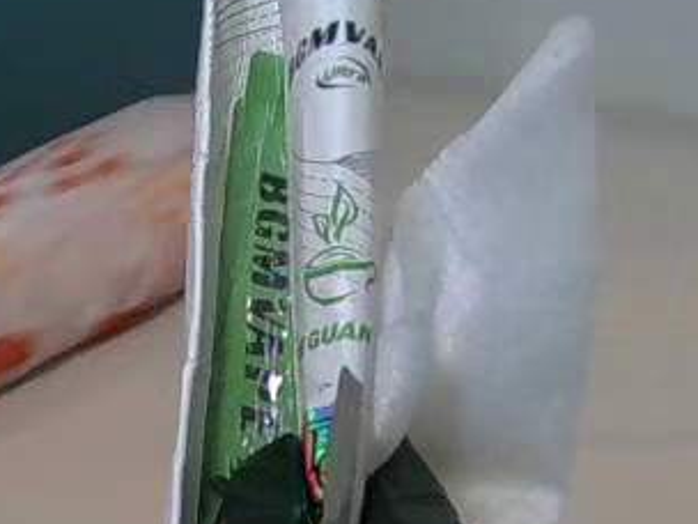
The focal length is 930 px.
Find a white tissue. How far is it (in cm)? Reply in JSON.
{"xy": [490, 265], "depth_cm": 9.2}
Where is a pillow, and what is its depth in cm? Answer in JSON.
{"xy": [1, 272], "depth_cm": 84.7}
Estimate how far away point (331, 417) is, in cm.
9.0
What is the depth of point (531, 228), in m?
0.09
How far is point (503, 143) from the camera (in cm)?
9.4
